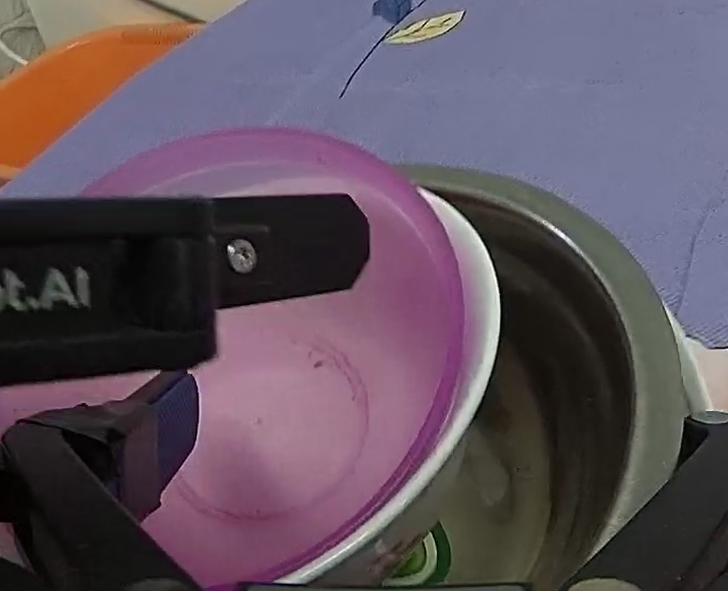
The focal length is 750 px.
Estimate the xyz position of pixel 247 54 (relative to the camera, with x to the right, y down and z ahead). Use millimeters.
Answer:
(-72, -146, 446)

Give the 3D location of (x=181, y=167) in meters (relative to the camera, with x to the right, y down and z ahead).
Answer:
(-0.036, -0.025, 0.144)

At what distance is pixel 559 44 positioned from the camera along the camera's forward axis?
362 mm

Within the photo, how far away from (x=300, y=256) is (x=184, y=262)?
2.7 cm

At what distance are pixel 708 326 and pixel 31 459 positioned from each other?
0.611 feet

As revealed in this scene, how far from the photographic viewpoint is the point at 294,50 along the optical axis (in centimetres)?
43.4

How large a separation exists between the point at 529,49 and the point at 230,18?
242mm

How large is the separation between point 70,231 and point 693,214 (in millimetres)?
225

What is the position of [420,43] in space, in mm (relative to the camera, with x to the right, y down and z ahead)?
(30, -137, 399)

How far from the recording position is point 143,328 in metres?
0.075

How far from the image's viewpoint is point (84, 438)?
0.091 metres

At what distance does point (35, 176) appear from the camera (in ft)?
1.292

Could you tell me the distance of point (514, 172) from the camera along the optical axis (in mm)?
288

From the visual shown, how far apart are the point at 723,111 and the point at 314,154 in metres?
0.219

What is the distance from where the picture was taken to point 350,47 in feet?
1.364

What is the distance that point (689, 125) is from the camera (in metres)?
0.282

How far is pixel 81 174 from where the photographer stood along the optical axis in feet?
1.247
